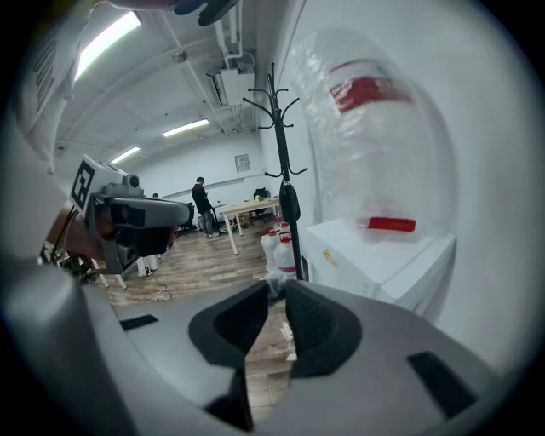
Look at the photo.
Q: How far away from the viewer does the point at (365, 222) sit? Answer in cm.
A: 21.1
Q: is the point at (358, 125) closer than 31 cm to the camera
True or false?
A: True
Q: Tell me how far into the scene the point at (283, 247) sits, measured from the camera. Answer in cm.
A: 120.8
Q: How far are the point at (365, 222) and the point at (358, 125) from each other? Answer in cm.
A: 17.2
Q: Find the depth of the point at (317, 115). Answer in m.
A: 0.228
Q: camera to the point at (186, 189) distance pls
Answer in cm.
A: 392.4
